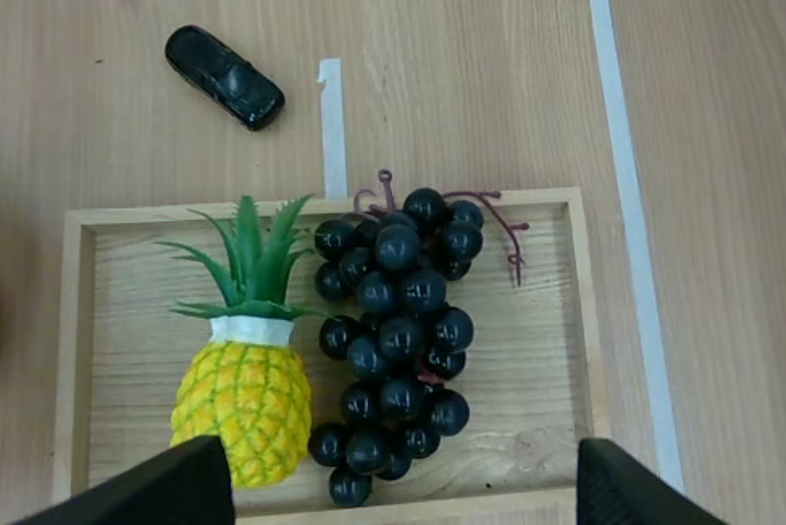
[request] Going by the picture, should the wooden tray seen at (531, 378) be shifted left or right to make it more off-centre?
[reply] Right.
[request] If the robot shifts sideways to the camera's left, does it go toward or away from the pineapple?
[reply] Toward.
